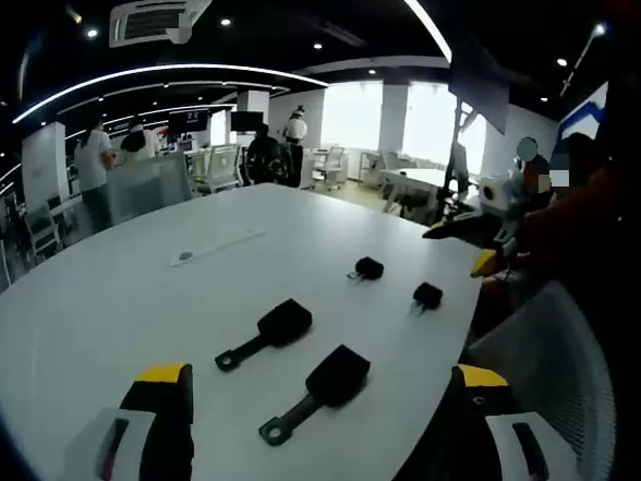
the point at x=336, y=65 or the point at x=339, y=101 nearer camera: the point at x=336, y=65
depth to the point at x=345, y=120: 4.85 meters
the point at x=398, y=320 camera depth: 0.36 meters
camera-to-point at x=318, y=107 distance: 5.20 meters
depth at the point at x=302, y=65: 4.15 meters
